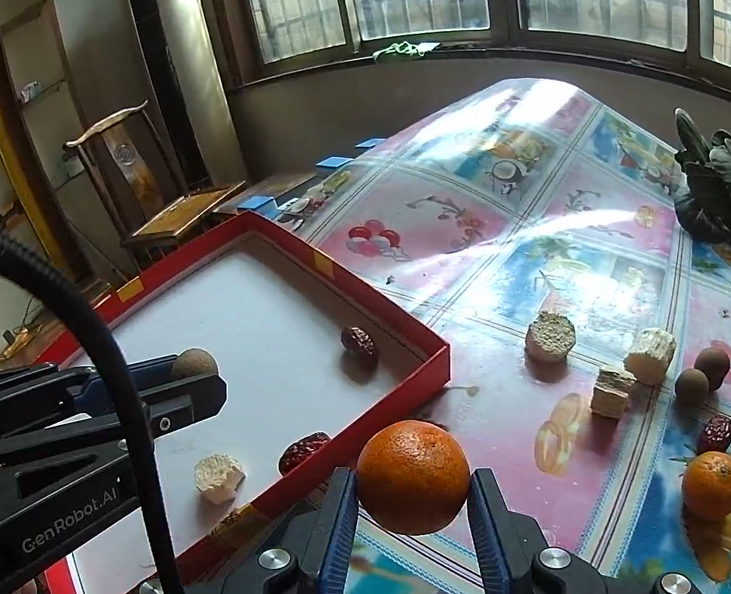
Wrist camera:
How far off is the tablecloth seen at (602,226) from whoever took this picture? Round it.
34 cm
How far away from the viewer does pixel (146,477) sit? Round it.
5 cm
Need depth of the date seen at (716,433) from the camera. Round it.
14 cm
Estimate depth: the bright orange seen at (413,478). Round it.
10 cm
